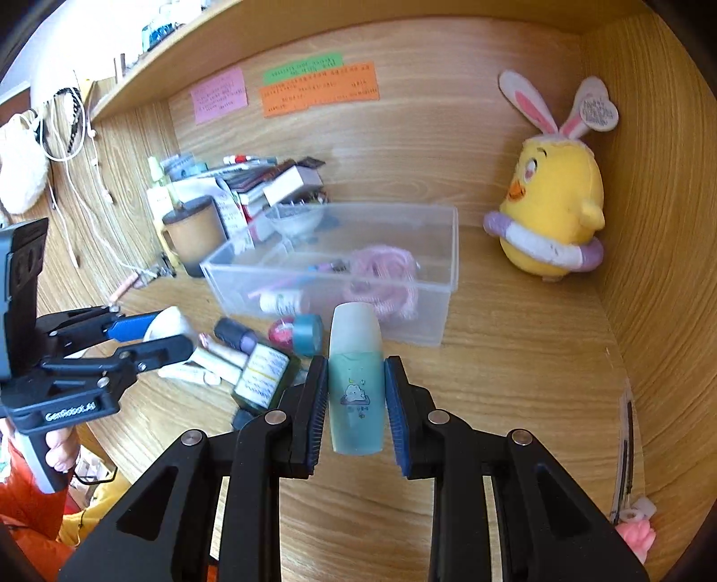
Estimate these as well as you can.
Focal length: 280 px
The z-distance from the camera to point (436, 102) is 31.3 centimeters.
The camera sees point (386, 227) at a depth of 34.9 centimeters.
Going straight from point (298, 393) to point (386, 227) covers 29.1 centimeters.
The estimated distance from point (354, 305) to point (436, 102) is 35.6 centimeters.
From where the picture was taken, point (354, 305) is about 13.7 centimeters away.
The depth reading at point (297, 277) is 23.9 centimeters.
